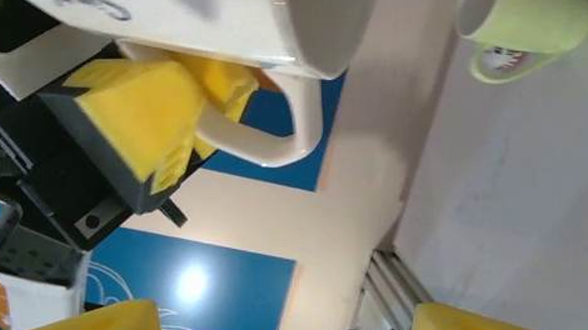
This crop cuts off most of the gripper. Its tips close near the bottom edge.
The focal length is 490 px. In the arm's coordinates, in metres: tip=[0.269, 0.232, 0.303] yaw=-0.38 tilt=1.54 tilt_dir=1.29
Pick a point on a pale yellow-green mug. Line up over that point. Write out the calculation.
Pale yellow-green mug: at (532, 10)
Where the gripper would land: right of the image
Offset right in the image: about 0.012 m (measured in the arm's xy plane; from this camera angle, the point appears left of the landing spot)
Offset up in the image: about 0.362 m
Image right, in the arm's axes = (cos(yaw), sin(yaw)) = (cos(-0.38), sin(-0.38)) = (0.929, -0.371)
Image up, in the arm's axes = (-sin(yaw), cos(yaw)) = (0.371, 0.929)
Move = offset right * image right + offset up * image up = 0.012 * (0.929, -0.371) + 0.362 * (0.371, 0.929) = (0.145, 0.332) m
Target = tip + move = (0.269, 0.232) + (0.145, 0.332) = (0.414, 0.564) m
Distance to move = sqrt(0.145^2 + 0.332^2) = 0.362 m
Lined up already (within 0.02 m)? 0.362 >= 0.02, so no
